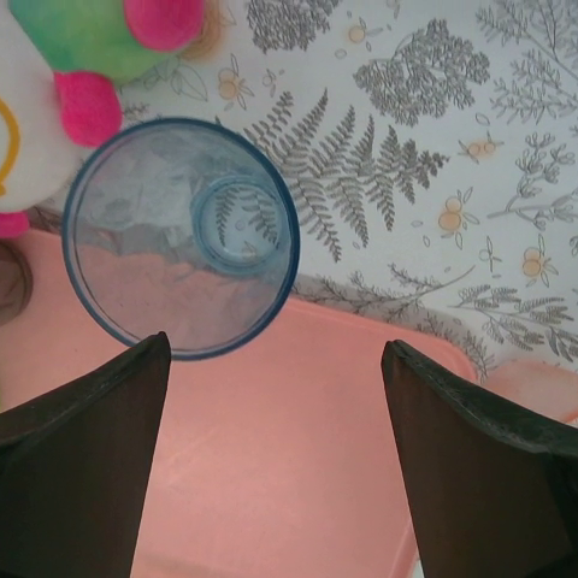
Operator: How far away is the pink tray at (276, 482) from the hand's fingertips? Tell me briefly.
Robot: Distance from the claw tips to the pink tray at (276, 482) is estimated at 208 mm.
Operator: How far away is the plush toy at (100, 45) from the hand's fingertips? Tell me briefly.
Robot: Distance from the claw tips to the plush toy at (100, 45) is estimated at 184 mm.
